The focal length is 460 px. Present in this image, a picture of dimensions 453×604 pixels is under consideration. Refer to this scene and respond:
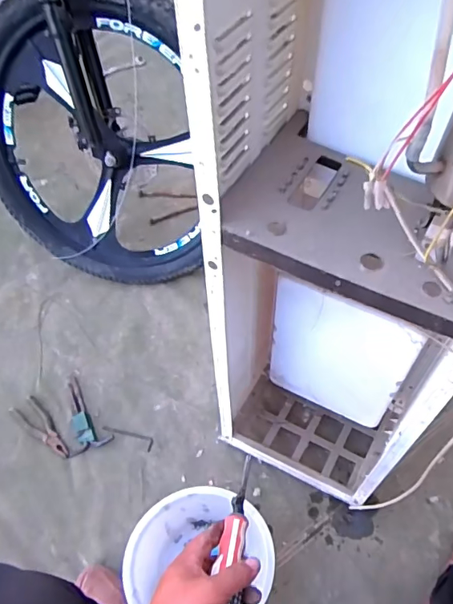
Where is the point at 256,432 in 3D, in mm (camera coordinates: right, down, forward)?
(63, 271, 910)

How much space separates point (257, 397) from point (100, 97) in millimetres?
664

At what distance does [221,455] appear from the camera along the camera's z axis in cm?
90.9

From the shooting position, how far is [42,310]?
1.160 m

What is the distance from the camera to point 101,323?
1128 millimetres

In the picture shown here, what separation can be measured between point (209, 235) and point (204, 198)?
0.042m

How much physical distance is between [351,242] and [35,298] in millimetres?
923

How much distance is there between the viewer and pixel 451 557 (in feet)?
2.294

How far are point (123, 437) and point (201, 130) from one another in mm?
712

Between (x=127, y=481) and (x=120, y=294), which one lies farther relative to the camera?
(x=120, y=294)

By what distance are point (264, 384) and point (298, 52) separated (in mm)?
605

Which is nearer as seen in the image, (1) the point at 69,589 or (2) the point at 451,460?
(1) the point at 69,589

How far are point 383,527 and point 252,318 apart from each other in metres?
0.463

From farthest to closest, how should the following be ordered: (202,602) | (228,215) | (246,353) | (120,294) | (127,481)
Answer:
(120,294)
(127,481)
(246,353)
(228,215)
(202,602)

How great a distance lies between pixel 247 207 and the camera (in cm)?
48.5

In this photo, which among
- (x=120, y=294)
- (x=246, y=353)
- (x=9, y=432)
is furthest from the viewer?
(x=120, y=294)

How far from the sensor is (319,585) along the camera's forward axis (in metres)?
0.734

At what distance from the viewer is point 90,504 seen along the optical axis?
2.915 feet

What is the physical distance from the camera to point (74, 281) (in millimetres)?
1161

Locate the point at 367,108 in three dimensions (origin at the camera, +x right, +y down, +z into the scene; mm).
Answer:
(152, -197, 523)

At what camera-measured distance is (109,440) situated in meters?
0.950

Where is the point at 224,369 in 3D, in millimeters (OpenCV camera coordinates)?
(0, 103, 675)

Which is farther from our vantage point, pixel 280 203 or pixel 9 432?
pixel 9 432
